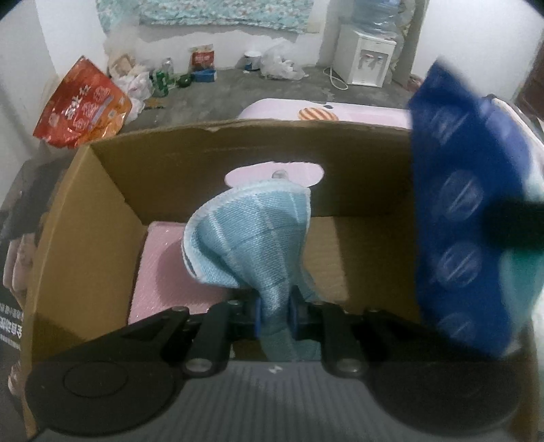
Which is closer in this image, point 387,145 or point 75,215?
point 75,215

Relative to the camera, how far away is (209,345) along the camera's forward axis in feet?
0.221

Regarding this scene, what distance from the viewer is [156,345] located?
0.066 m

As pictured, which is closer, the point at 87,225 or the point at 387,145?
the point at 87,225

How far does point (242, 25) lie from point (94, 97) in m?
0.911

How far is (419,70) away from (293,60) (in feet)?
2.989

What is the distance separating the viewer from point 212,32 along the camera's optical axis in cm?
111.0

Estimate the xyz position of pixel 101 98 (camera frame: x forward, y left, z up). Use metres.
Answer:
(0.857, 0.816, 0.617)

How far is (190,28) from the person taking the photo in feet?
3.441

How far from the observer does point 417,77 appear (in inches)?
53.60

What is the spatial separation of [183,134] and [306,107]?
0.293 metres

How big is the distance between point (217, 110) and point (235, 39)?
57.5 centimetres

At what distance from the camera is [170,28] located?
1.011 m

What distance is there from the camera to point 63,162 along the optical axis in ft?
2.684

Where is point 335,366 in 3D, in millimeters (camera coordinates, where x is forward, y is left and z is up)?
(60, -16, -37)

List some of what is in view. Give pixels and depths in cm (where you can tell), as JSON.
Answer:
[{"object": "red snack bag", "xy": [82, 105], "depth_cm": 80.0}, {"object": "light blue cloth", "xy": [252, 238], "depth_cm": 11.0}, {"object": "water dispenser", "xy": [367, 58]}, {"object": "open cardboard box", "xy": [85, 221], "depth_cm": 13.2}]

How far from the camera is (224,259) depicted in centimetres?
11.3

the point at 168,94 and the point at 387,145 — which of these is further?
the point at 168,94
